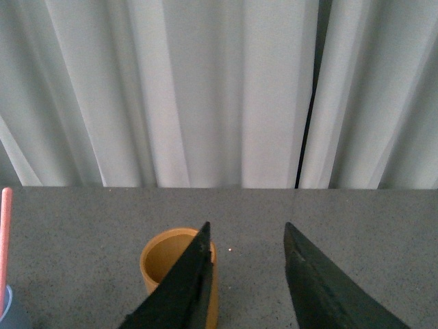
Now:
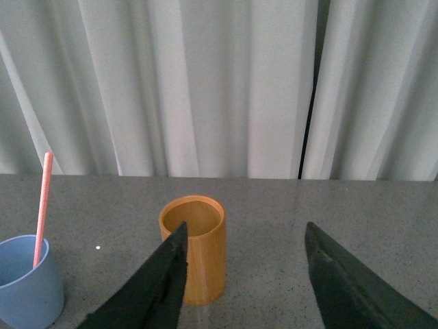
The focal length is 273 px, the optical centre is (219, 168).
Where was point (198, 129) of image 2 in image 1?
[187, 138]
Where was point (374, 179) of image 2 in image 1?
[375, 187]
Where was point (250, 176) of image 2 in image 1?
[244, 186]
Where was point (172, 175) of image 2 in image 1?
[160, 185]
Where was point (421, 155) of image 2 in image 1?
[425, 163]
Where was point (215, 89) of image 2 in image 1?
[205, 95]
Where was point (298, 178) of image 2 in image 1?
[295, 187]
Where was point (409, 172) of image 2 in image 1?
[413, 180]
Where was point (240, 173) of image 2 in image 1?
[234, 183]
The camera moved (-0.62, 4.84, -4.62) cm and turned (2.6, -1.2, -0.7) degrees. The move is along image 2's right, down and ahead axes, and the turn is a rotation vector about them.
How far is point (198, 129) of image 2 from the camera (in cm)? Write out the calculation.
Match in image 1: (187, 138)
Lens distortion: small
Corrected for the turn = (187, 138) rotated by (-2.6, 1.2, 0.7) degrees = (193, 150)
Shift in y = 150 − 129 = 21 px
Pixels from centre = 150 − 168 = -18 px
Depth = (focal length × move down − pixels from centre × move ahead) ÷ shift = (273 × 4.84 − (-18) × (-4.62)) ÷ 21 = (1321.32 − 83.16) ÷ 21 = 1238.16 ÷ 21 = 59.0 cm
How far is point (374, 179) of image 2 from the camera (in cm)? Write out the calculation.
Match in image 1: (375, 187)
Lens distortion: small
Corrected for the turn = (375, 187) rotated by (-2.6, 1.2, 0.7) degrees = (383, 202)
Shift in y = 202 − 179 = 23 px
Pixels from centre = 202 − 168 = 34 px
Depth = (focal length × move down − pixels from centre × move ahead) ÷ shift = (273 × 4.84 − 34 × (-4.62)) ÷ 23 = (1321.32 − (-157.08)) ÷ 23 = 1478.4 ÷ 23 = 64.3 cm
